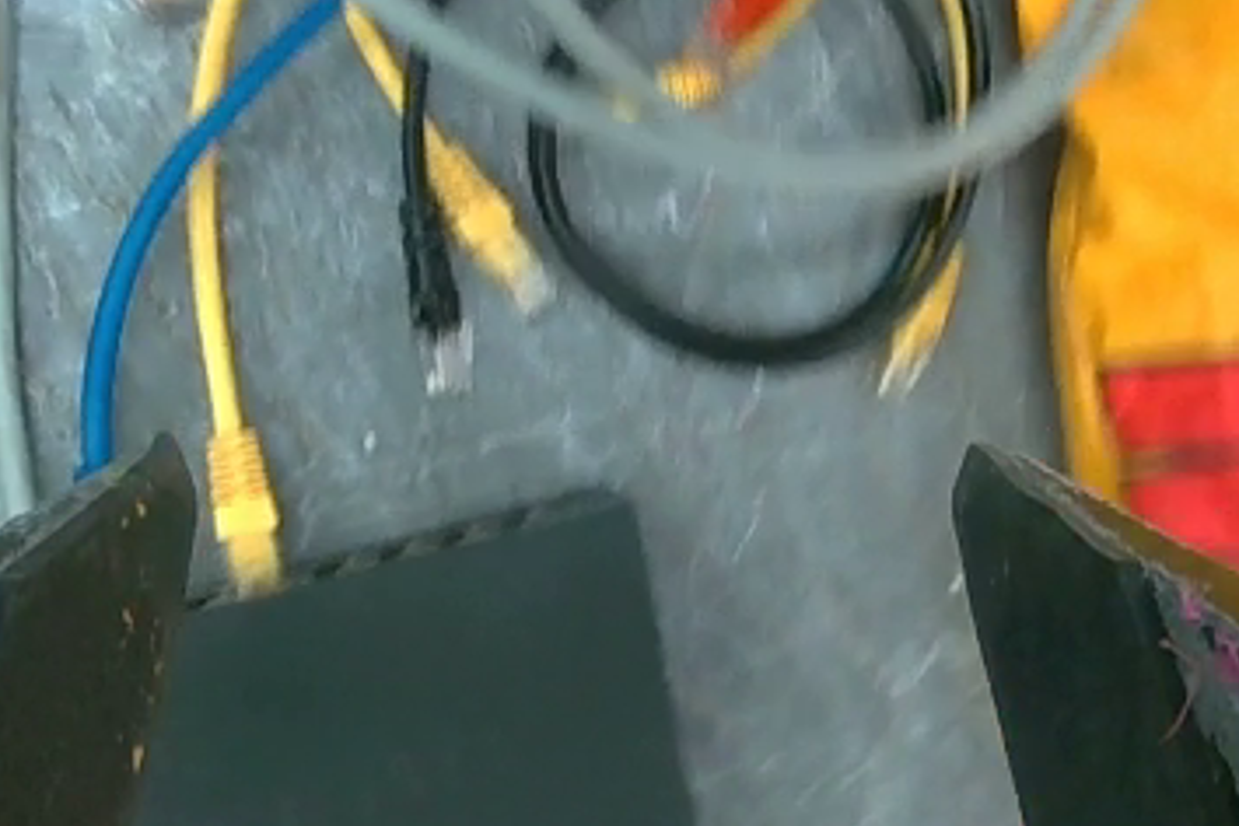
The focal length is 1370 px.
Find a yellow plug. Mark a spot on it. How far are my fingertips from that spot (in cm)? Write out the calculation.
Where the fingertips would meet: pixel (574, 485), depth ≈ 14.9 cm
Yellow plug: pixel (243, 516), depth ≈ 29.9 cm
Ahead = object depth - fingertip depth = 29.9 - 14.9 = 15.0 cm
Right of the fingertips ≈ -7.4 cm
Down from the fingertips ≈ 2.8 cm
Total distance = √(ahead² + right² + down²) = √(15.0² + (-7.4)² + 2.8²) = 17.0 cm
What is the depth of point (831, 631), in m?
0.364
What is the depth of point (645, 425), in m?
0.347
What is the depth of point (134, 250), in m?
0.286
